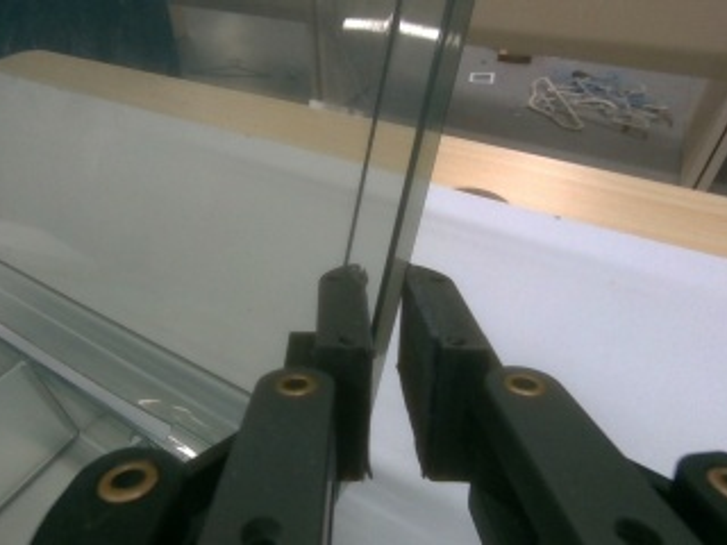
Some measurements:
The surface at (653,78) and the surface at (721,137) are 0.9 meters apart.
